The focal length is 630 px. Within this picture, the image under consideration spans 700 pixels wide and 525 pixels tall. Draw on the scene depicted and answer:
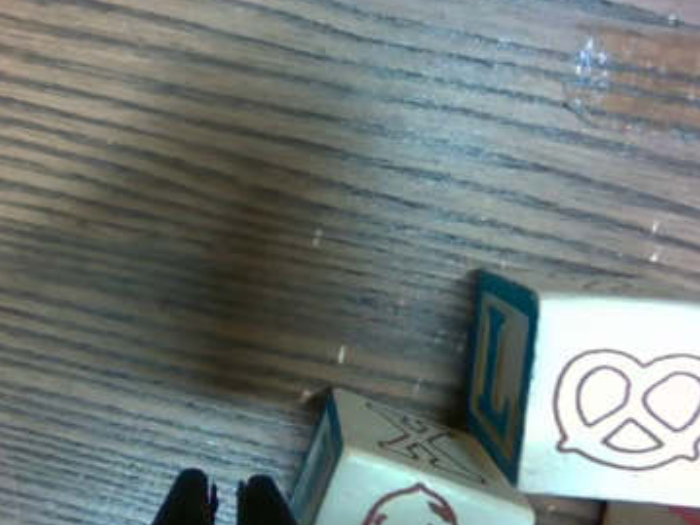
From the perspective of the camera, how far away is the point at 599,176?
12.2 centimetres

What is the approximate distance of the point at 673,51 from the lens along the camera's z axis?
121 mm

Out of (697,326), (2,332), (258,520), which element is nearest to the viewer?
(258,520)

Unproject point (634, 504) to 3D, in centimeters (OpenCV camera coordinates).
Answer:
(5.0, 4.3, 12.0)

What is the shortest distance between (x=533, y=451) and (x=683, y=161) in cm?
6.2

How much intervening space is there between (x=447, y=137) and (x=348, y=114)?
0.060ft

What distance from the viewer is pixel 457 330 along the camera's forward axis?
12.3cm

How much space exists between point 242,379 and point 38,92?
0.220ft

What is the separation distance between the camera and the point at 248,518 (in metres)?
0.077

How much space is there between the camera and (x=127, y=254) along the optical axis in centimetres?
11.6

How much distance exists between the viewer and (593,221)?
0.404 ft

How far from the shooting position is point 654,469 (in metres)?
0.097

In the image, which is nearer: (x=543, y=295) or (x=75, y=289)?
(x=543, y=295)

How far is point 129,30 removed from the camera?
11.2cm

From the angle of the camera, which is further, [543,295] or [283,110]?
[283,110]

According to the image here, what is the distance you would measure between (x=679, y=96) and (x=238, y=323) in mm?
88

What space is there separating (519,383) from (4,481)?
3.96 inches

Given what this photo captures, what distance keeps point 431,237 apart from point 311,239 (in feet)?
0.073

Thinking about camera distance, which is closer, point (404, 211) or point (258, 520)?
point (258, 520)

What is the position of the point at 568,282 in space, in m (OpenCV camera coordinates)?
(0.034, 0.003, 0.106)

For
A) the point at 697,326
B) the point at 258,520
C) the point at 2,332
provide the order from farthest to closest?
the point at 2,332, the point at 697,326, the point at 258,520

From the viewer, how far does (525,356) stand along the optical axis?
0.316 feet

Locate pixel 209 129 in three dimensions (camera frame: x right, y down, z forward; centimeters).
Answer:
(-2.6, -2.5, 11.5)
